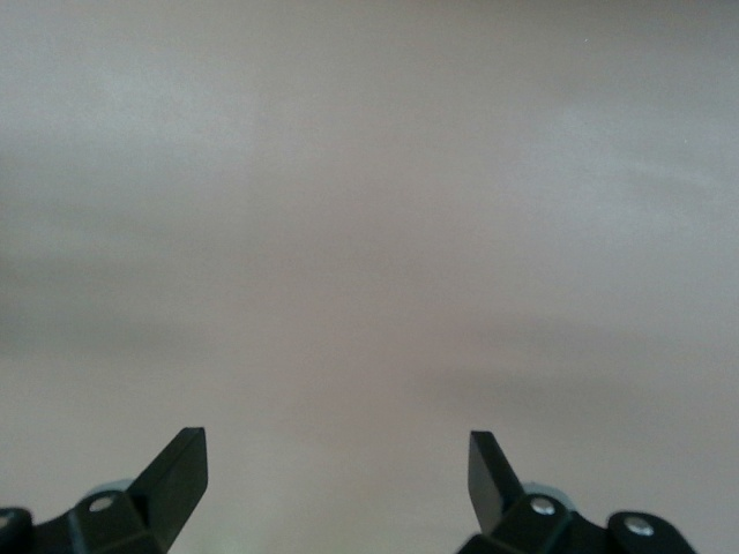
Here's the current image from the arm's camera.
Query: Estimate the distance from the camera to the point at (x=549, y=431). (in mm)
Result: 583 mm.
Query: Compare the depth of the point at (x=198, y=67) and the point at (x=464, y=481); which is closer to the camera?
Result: The point at (x=198, y=67).
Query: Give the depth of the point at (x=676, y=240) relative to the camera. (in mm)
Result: 544 mm.
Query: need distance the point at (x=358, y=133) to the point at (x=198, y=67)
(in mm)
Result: 196 mm.
